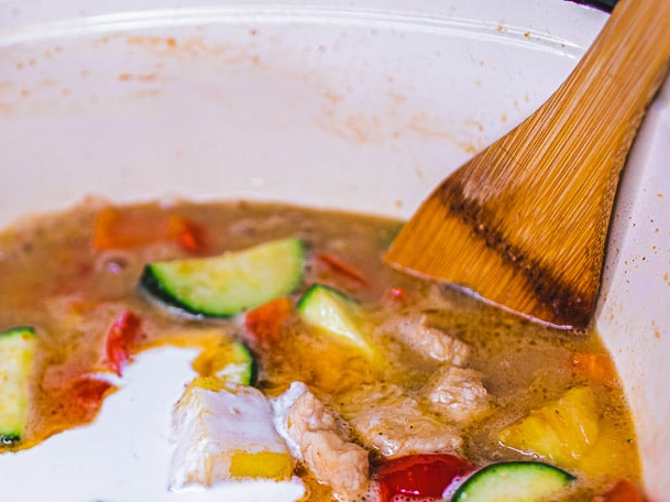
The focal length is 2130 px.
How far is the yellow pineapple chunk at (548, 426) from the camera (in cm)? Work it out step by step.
Edges: (501, 443), (591, 390)
Physical size ≈ 3.0 cm
Apparent size = sqrt((591 - 501)^2 + (443 - 390)^2) = 104 px
Depth = focal length * physical size / apparent size = 2130 * 3.0 / 104 = 61.4 cm
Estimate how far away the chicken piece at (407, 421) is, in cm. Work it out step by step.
Edges: (337, 400), (459, 452)
Physical size ≈ 3.8 cm
Apparent size = sqrt((459 - 337)^2 + (452 - 400)^2) = 133 px
Depth = focal length * physical size / apparent size = 2130 * 3.8 / 133 = 60.9 cm
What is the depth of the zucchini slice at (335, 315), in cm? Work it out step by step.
Edges: (296, 306), (375, 347)
Physical size ≈ 2.7 cm
Apparent size = sqrt((375 - 296)^2 + (347 - 306)^2) = 89 px
Depth = focal length * physical size / apparent size = 2130 * 2.7 / 89 = 64.6 cm
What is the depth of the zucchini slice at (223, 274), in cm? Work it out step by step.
Edges: (141, 284), (306, 253)
Physical size ≈ 5.4 cm
Apparent size = sqrt((306 - 141)^2 + (284 - 253)^2) = 168 px
Depth = focal length * physical size / apparent size = 2130 * 5.4 / 168 = 68.5 cm
